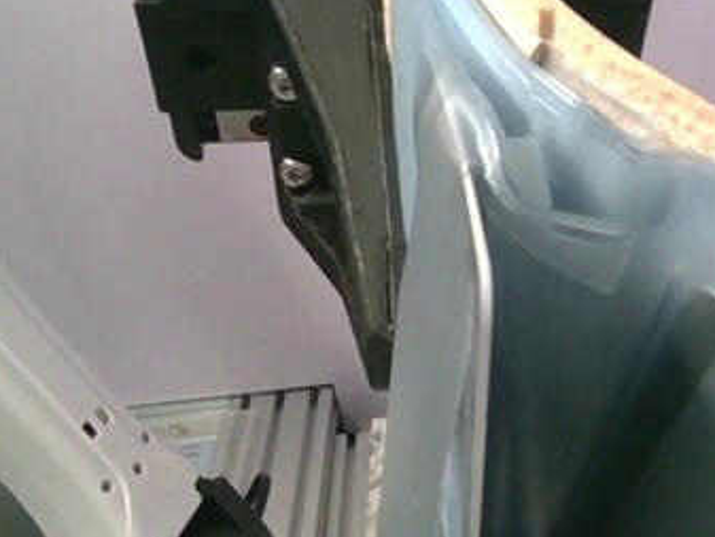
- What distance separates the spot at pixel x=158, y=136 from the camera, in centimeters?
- ~69.2 centimeters.
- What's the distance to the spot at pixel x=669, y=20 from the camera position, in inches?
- ~24.5 inches.
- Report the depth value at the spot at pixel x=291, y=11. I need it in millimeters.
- ~150 millimeters.
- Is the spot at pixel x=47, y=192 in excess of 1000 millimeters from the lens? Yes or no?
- No.
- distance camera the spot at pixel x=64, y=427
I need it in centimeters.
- ~41.5 centimeters.
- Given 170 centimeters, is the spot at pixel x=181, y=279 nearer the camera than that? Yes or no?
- Yes.
